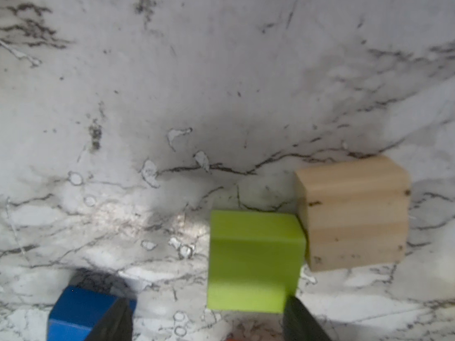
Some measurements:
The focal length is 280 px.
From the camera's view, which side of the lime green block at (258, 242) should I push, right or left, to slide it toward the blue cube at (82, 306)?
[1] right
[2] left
[1] right
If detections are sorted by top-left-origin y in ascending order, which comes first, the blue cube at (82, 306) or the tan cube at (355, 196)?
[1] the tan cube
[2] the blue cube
[1] the tan cube
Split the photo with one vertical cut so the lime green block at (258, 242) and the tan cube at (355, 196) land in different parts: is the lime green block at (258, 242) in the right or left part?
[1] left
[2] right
[1] left
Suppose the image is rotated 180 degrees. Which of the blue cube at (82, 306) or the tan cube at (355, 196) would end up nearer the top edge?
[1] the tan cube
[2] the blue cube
[2] the blue cube
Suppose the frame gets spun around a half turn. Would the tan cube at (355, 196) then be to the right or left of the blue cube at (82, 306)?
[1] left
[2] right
[1] left
